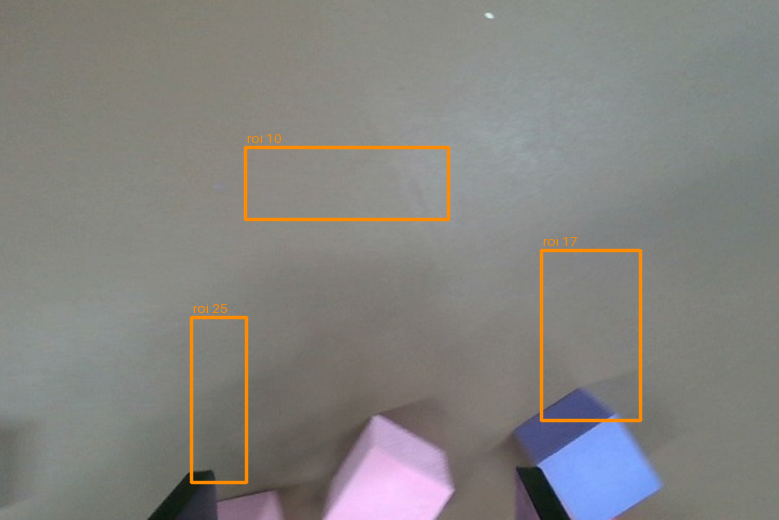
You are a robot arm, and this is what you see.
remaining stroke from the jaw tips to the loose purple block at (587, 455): 15.0 cm
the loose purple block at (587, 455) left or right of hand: Right
